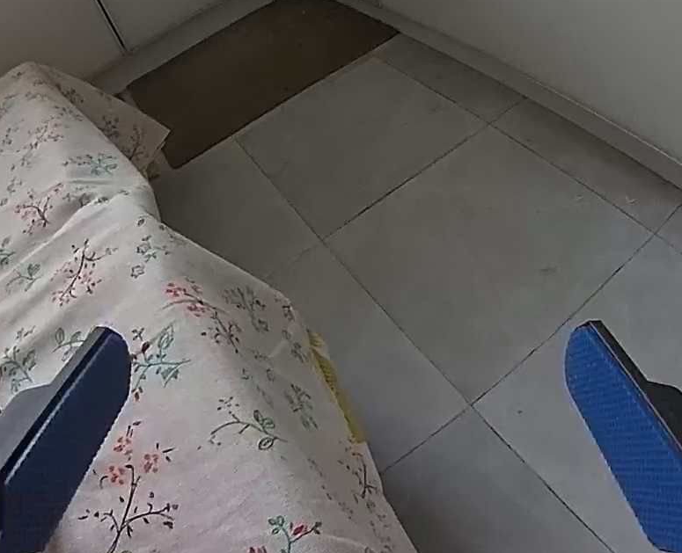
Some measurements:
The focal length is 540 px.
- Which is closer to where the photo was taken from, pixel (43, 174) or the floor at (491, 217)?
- Pixel (43, 174)
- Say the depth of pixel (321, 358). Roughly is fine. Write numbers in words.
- Forty-one centimetres
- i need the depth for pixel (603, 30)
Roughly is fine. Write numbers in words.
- Forty-seven centimetres
